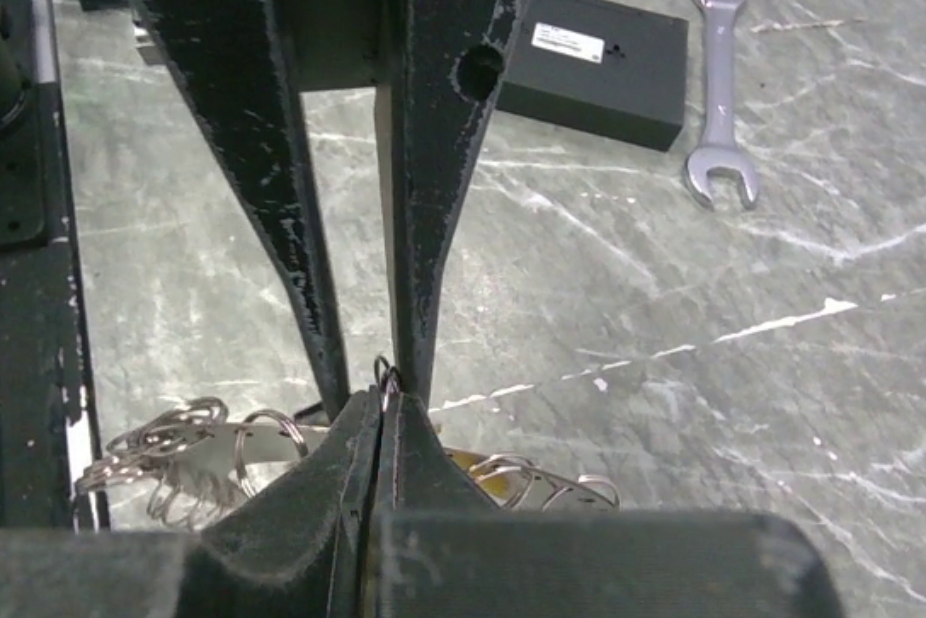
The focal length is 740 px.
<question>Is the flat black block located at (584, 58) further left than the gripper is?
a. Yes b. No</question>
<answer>b</answer>
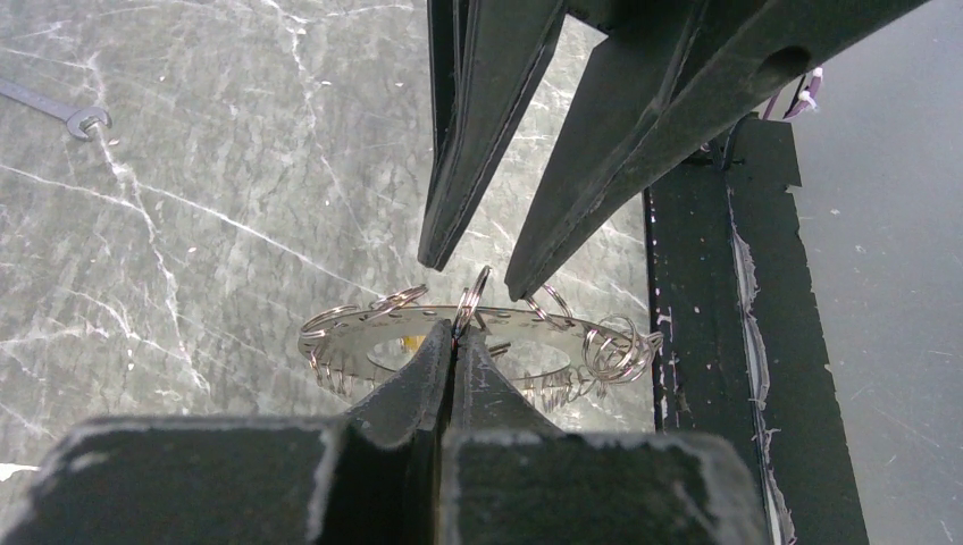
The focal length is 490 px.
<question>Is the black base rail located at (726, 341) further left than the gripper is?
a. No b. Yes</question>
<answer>a</answer>
